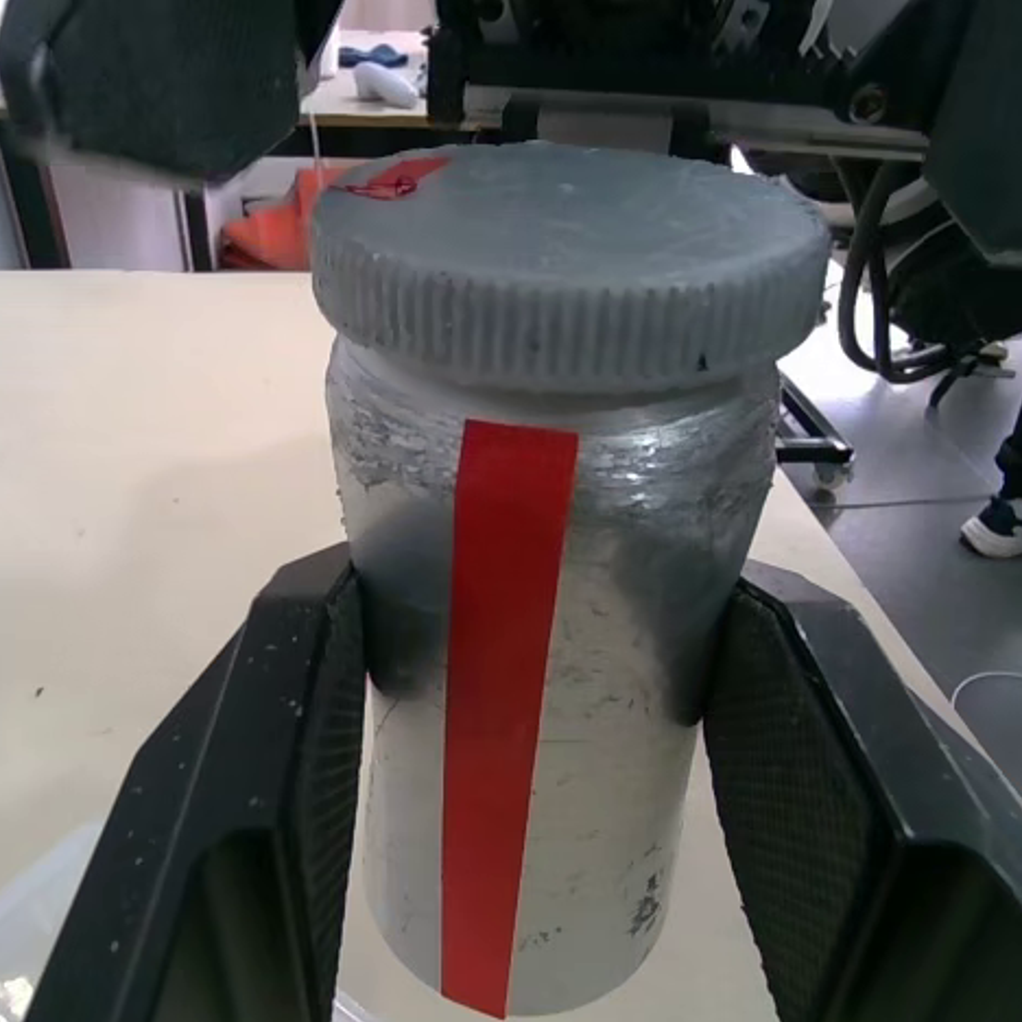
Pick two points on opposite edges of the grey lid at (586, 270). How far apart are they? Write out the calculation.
Actual span ~ 4.1 cm
Edges: (313, 247), (822, 290)
Apparent span = sqrt((822 - 313)**2 + (290 - 247)**2) = 511 px
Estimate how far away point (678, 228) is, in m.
0.071
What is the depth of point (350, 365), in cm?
7.5
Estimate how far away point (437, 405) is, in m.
0.069
